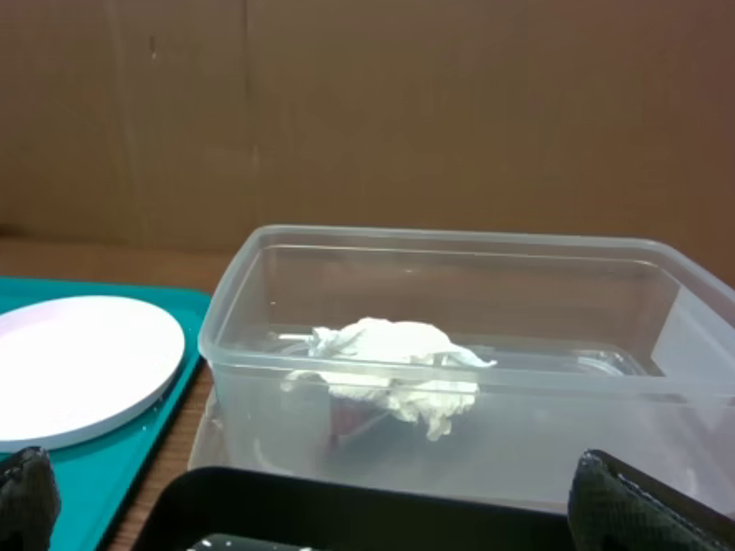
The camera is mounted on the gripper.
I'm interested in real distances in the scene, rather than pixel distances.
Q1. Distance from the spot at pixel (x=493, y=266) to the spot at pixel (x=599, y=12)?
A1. About 27.1 cm

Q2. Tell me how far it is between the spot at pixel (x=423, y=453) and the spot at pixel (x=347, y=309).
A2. About 17.3 cm

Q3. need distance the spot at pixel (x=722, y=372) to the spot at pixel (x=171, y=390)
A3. About 35.8 cm

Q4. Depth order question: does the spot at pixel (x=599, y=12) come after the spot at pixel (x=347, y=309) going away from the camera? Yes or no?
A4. Yes

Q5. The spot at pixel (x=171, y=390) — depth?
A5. About 38.9 cm

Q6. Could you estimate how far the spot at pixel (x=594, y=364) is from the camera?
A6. About 44.4 cm

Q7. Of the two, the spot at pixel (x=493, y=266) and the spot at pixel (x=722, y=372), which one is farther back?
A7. The spot at pixel (x=493, y=266)

